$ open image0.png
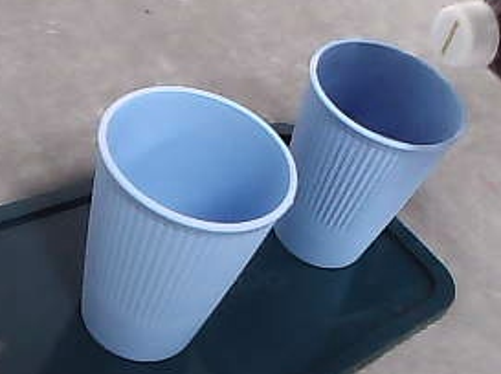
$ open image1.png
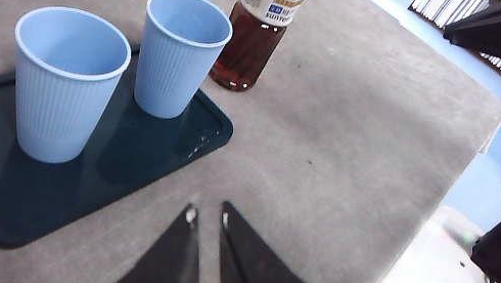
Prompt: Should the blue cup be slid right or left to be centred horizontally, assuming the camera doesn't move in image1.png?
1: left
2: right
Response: 2

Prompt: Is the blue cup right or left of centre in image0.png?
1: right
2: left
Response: 1

